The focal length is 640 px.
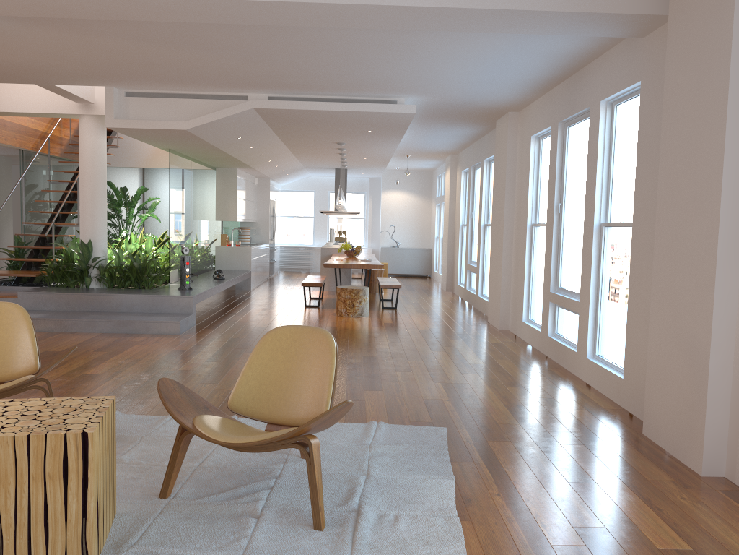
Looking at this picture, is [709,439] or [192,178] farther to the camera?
[192,178]

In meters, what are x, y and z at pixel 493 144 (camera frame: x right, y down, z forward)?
(1.80, -1.93, 9.30)

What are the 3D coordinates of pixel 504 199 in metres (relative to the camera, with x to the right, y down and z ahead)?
(1.68, -0.98, 7.99)

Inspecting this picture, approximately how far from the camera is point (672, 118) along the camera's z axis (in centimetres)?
378

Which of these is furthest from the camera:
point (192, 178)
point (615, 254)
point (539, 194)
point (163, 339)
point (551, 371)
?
point (192, 178)

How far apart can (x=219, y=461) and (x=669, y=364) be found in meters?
2.62

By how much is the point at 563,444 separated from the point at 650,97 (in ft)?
7.85

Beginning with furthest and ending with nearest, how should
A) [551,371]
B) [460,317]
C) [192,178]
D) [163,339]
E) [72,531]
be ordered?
[192,178] → [460,317] → [163,339] → [551,371] → [72,531]

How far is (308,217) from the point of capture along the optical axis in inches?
674

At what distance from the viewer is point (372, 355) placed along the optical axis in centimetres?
627

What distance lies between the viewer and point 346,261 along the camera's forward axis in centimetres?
985

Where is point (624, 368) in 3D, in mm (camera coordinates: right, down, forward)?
(1853, 663, 4648)

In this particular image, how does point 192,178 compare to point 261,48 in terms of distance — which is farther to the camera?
point 192,178

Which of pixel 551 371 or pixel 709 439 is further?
pixel 551 371

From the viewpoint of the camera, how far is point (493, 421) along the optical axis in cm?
423

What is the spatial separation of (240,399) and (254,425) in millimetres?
888

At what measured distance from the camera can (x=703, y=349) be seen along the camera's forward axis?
338 cm

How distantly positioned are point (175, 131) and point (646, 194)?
201 inches

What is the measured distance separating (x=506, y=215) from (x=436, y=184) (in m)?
7.79

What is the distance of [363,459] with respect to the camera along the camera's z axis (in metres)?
3.46

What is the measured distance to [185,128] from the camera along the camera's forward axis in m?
7.05

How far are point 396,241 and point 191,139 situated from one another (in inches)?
354

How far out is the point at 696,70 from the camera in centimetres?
353
